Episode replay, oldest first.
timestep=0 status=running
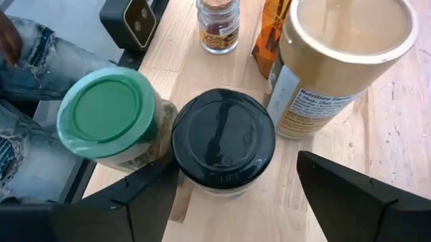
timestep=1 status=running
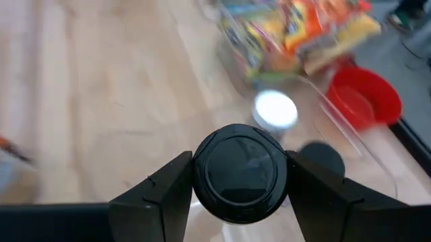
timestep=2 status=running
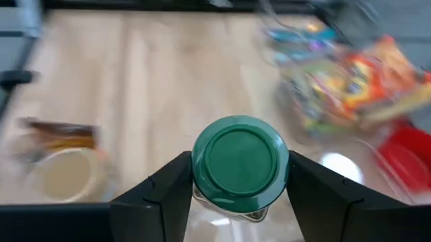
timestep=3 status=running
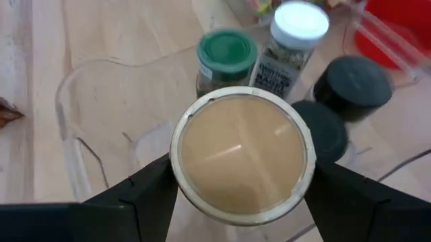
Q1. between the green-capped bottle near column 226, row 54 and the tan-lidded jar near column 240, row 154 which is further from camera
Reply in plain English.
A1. Comparing the green-capped bottle near column 226, row 54 with the tan-lidded jar near column 240, row 154, the object at greater depth is the green-capped bottle.

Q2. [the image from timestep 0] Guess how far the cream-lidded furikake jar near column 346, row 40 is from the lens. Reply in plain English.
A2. The cream-lidded furikake jar near column 346, row 40 has a depth from the camera of 0.101 m.

